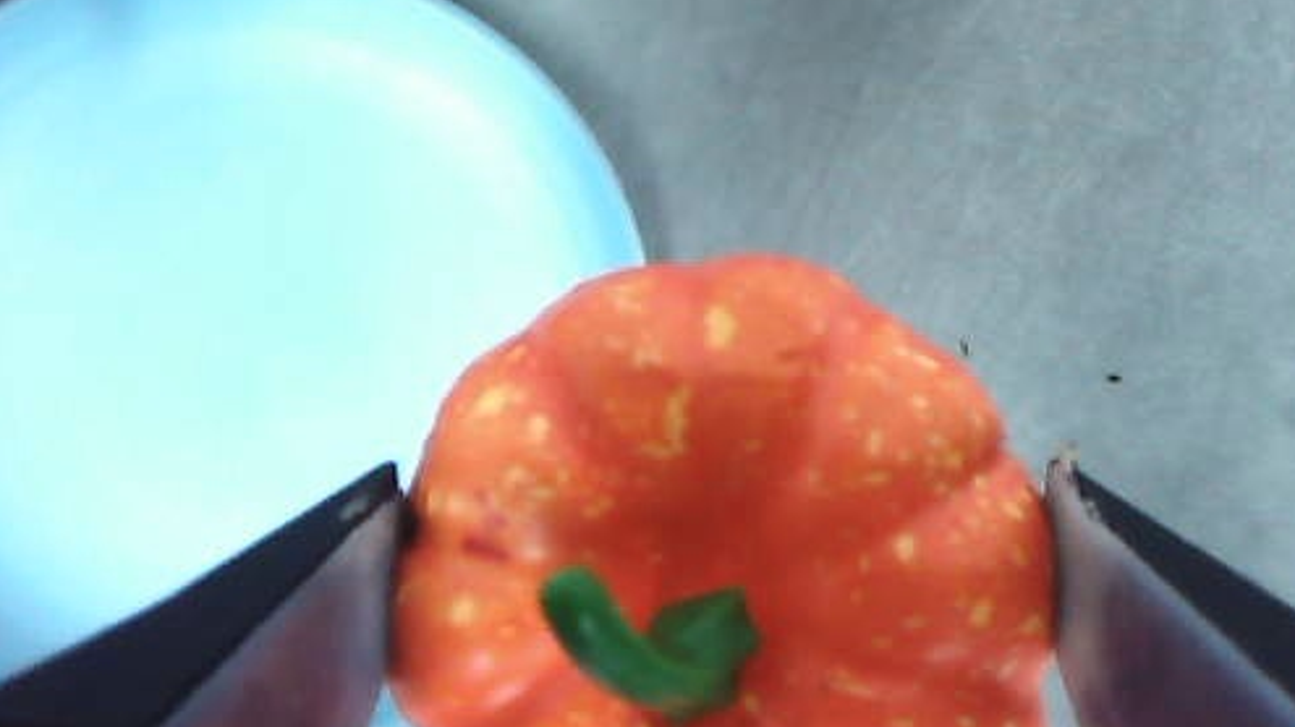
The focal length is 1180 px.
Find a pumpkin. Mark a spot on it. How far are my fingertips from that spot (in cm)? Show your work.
Where the fingertips would meet: at (723, 496), depth ≈ 13.4 cm
Pumpkin: at (720, 547), depth ≈ 12.1 cm
Ahead = object depth - fingertip depth = 12.1 - 13.4 = -1.3 cm
Right of the fingertips ≈ 0.0 cm
Down from the fingertips ≈ 0.3 cm
Distance = √(ahead² + right² + down²) = √((-1.3)² + 0.0² + 0.3²) = 1.3 cm
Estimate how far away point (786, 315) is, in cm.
12.7
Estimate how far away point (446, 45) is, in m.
0.313
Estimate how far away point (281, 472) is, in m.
0.315
